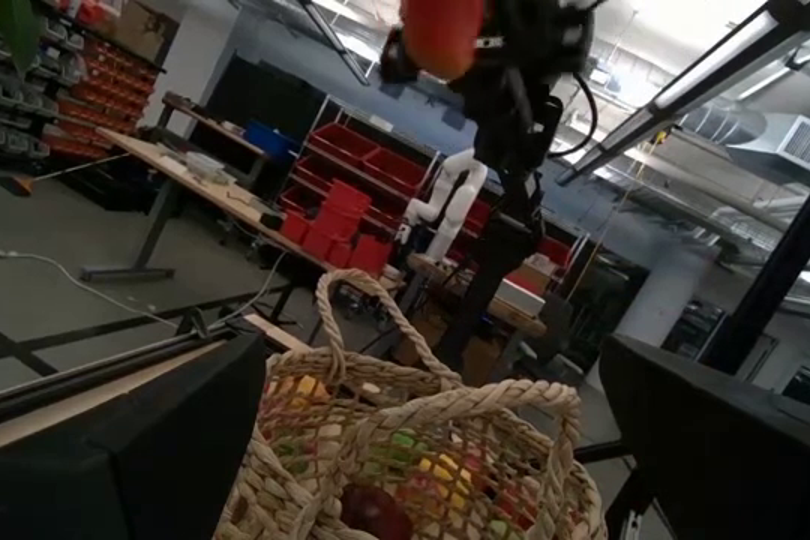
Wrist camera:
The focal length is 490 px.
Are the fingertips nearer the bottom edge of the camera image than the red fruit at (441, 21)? Yes.
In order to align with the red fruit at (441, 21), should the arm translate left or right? Going by the photo, right.
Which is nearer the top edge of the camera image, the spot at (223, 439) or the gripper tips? The gripper tips are nearer the top of the camera image than the spot at (223, 439).
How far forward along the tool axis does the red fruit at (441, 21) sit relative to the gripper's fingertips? Approximately 33.1 cm.
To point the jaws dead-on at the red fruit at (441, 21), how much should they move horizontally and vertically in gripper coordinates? Move 2.4 cm to the right and 11.4 cm up.
